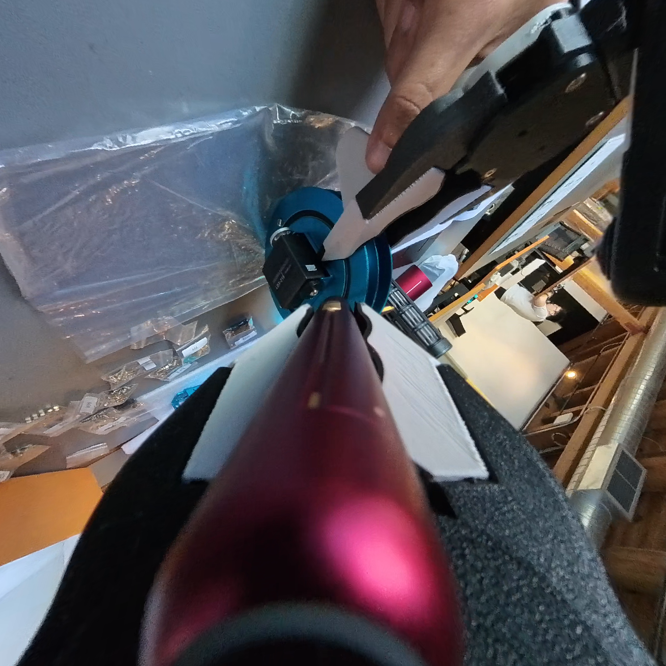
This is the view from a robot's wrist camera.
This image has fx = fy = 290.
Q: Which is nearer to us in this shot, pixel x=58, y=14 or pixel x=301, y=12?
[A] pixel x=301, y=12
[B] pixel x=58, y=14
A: [B] pixel x=58, y=14
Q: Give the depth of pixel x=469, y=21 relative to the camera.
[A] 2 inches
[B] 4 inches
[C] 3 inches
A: [B] 4 inches
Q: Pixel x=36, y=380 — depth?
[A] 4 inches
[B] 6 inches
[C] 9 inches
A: [C] 9 inches
